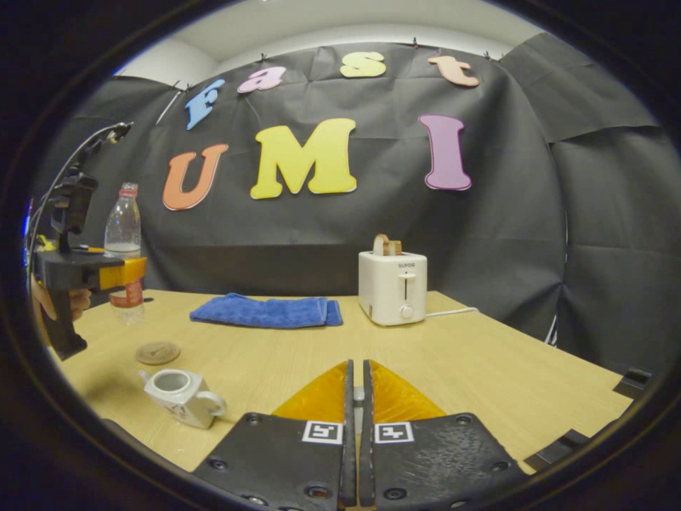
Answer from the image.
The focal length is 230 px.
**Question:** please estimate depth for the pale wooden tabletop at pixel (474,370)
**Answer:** 0.254 metres

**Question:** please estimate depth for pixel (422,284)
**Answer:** 0.475 metres

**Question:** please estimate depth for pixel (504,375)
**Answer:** 0.220 metres

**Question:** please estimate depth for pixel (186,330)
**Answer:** 0.419 metres

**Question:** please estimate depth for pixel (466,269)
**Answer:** 0.681 metres

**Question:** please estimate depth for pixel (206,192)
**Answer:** 0.781 metres

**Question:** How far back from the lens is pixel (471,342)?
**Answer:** 0.349 metres

